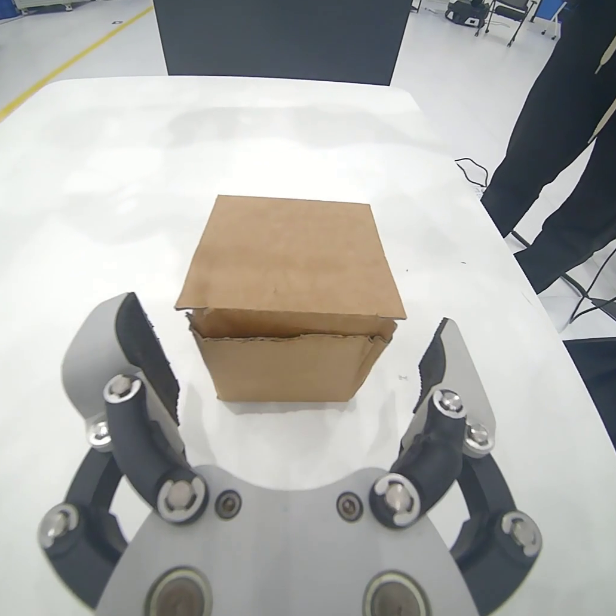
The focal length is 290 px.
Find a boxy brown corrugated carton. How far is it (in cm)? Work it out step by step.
Location: (289, 294)
Opposite edges: (180, 295), (403, 308)
Apparent size = √((403 − 180)² + (308 − 295)²) = 223 px
Physical size ≈ 7.8 cm
Depth = focal length × physical size ÷ apparent size = 290 × 7.8 ÷ 223 = 10.1 cm
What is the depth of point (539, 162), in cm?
71.2
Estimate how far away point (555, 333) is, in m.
0.201
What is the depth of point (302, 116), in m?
0.384
